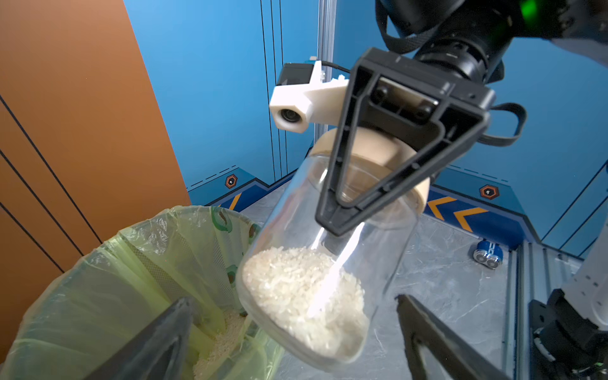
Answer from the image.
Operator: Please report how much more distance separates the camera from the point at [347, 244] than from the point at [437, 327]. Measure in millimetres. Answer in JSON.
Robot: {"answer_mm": 38}
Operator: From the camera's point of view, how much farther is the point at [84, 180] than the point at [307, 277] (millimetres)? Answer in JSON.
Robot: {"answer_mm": 310}
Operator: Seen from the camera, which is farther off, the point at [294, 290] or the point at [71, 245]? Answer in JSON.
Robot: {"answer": "point at [71, 245]"}
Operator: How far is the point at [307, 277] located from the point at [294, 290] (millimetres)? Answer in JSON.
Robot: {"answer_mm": 8}
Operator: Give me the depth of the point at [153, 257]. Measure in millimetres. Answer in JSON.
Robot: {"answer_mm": 300}
